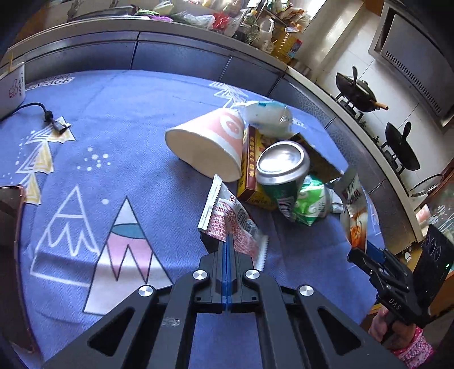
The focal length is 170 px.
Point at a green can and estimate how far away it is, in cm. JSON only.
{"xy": [283, 165], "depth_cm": 15.1}
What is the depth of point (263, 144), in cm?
22.0
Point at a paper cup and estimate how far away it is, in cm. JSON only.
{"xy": [208, 141], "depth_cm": 15.6}
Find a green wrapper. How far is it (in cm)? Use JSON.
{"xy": [312, 204], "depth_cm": 17.3}
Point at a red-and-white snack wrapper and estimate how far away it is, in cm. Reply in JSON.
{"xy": [353, 217], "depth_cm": 18.3}
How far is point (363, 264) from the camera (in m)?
0.145
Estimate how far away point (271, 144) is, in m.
0.225
